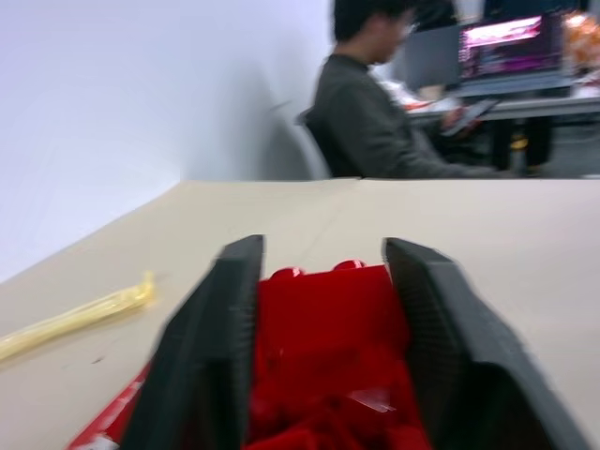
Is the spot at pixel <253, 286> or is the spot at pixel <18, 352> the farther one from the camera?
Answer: The spot at pixel <18, 352>.
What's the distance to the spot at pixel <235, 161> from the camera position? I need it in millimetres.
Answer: 897mm.
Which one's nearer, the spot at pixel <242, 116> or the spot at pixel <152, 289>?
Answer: The spot at pixel <152, 289>.
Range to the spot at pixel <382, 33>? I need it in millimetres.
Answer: 917mm.
